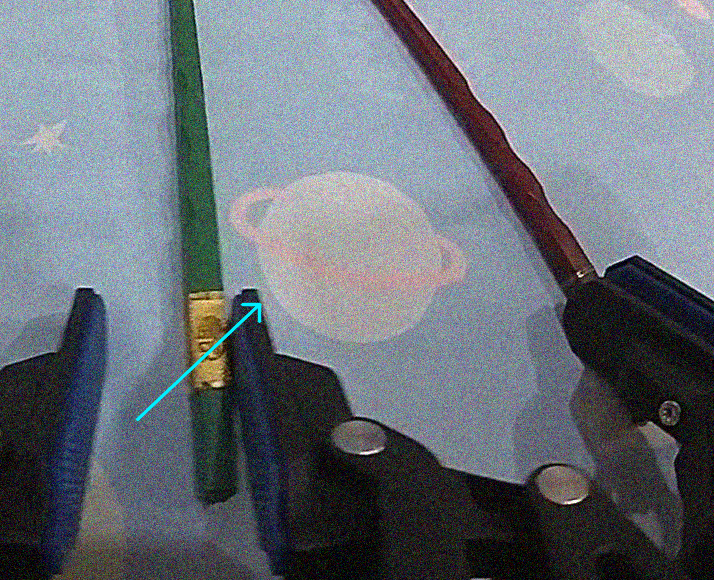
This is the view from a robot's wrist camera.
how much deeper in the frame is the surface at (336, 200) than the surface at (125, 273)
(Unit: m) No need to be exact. 0.02 meters.
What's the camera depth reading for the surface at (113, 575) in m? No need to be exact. 0.11 meters.
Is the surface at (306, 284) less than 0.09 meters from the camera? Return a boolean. False
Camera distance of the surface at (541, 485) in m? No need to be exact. 0.08 meters.
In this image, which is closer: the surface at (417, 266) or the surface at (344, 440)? The surface at (344, 440).
